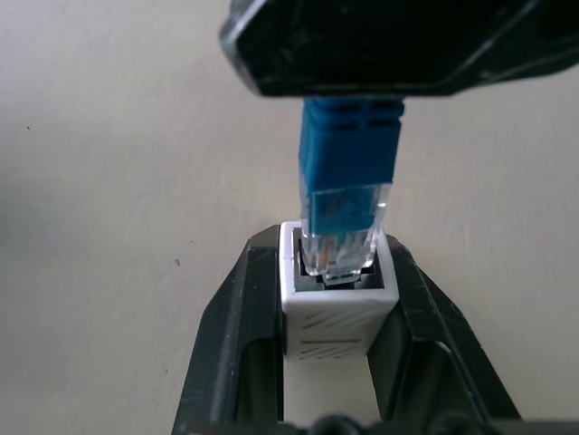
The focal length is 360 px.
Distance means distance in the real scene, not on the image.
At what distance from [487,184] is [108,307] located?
0.120 m

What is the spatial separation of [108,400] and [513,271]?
116 mm

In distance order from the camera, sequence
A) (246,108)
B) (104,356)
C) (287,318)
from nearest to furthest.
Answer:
(287,318), (104,356), (246,108)

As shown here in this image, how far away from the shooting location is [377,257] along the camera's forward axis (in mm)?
72

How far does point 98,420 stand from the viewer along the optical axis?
0.084 m

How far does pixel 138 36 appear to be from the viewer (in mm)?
128

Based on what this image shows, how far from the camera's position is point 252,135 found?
0.382ft

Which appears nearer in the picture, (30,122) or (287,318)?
(287,318)

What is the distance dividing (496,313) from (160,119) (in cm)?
11.8

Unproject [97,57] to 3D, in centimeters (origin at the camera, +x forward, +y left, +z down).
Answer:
(12.4, 6.7, -5.7)

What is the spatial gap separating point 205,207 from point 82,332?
4.6 cm

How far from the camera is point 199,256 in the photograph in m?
0.101

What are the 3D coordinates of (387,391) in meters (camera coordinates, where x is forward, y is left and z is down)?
(0.068, -0.019, 0.033)

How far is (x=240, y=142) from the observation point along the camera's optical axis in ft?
0.378

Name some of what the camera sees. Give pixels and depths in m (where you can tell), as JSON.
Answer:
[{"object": "blue cable", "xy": [348, 213]}, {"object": "white coupler", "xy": [334, 321], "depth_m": 0.068}]

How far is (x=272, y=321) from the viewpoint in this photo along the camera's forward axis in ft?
0.199

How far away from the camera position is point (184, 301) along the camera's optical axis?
0.314 ft

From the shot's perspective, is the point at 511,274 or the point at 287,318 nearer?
the point at 287,318
